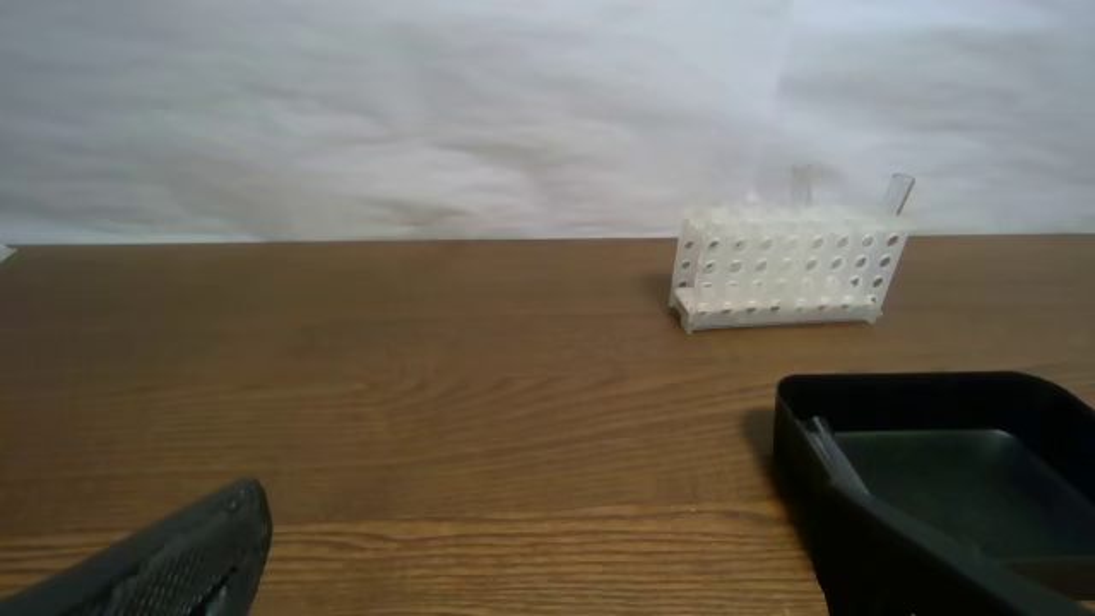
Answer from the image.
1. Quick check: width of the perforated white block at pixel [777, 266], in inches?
approximately 3.8in
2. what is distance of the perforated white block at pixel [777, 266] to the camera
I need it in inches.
approximately 17.7in
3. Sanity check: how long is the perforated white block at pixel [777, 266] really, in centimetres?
approximately 18.1cm
